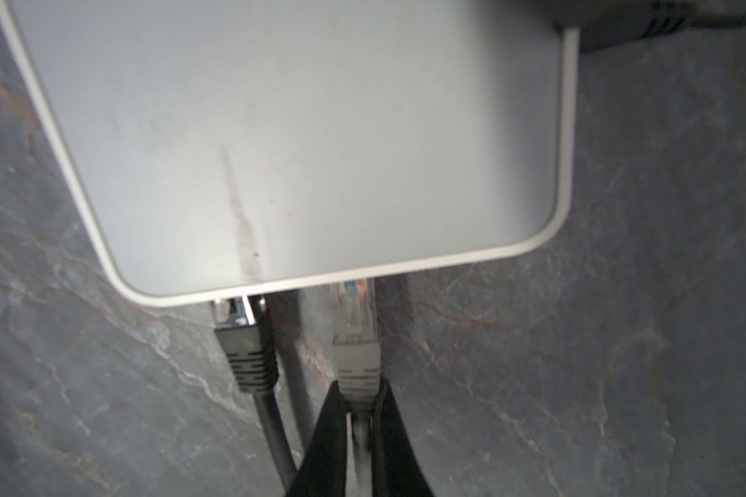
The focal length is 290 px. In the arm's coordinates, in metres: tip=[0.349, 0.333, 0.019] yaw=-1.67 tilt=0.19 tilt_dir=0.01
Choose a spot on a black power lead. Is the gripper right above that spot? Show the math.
Black power lead: at (637, 20)
Going straight down, the gripper lands at: (353, 381)
Gap right in the picture: about 0.060 m
Gap up in the picture: about 0.099 m
Picture right, in the arm's axes = (cos(yaw), sin(yaw)) = (cos(-1.67), sin(-1.67)) = (-0.099, -0.995)
Picture up, in the arm's axes = (-sin(yaw), cos(yaw)) = (0.995, -0.099)
Move = gap right * picture right + gap up * picture up = 0.060 * (-0.099, -0.995) + 0.099 * (0.995, -0.099) = (0.093, -0.070) m
New position = tip + move = (0.349, 0.333) + (0.093, -0.070) = (0.442, 0.263) m
Length of the move = sqrt(0.093^2 + (-0.070)^2) = 0.116 m
Lined up (within 0.02 m)? 0.116 >= 0.02, so no
